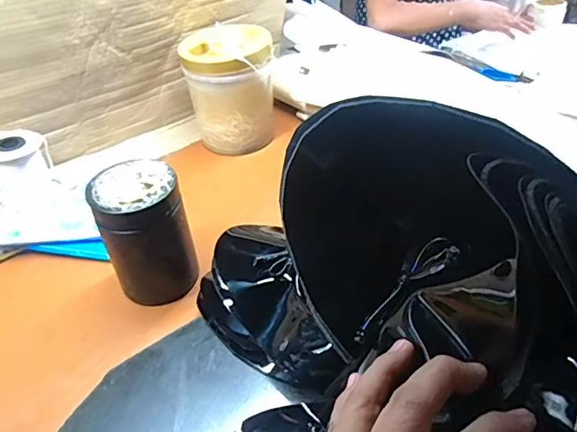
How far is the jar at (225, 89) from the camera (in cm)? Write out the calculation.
Endpoints: (225, 24), (225, 155)
Real size ≈ 21.8 cm
Size in the image = 155 − 24 = 131 px
Focal length ≈ 470 px
Depth = focal length × real size ÷ size in the image = 470 × 21.8 ÷ 131 = 78.2 cm
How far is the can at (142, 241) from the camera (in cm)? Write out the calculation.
Endpoints: (120, 162), (175, 301)
Real size ≈ 17.1 cm
Size in the image = √((175 − 120)² + (301 − 162)²) = 149 px
Depth = focal length × real size ÷ size in the image = 470 × 17.1 ÷ 149 = 53.9 cm
